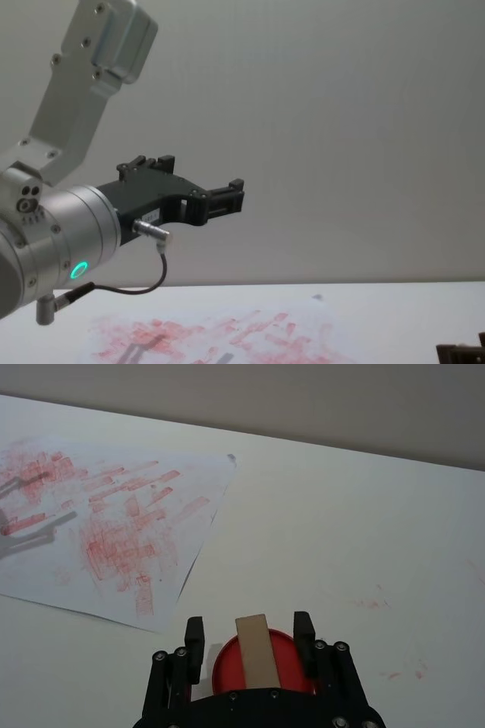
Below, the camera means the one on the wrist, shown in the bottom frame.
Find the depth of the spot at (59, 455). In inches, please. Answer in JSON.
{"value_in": 14.2}

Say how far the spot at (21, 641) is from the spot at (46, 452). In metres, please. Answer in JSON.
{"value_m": 0.238}

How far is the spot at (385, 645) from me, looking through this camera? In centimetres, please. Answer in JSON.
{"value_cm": 21.3}

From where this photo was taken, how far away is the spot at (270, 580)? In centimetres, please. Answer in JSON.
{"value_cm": 24.9}

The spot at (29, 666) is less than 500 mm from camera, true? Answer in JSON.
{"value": true}

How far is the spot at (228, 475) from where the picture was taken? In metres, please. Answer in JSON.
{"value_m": 0.318}

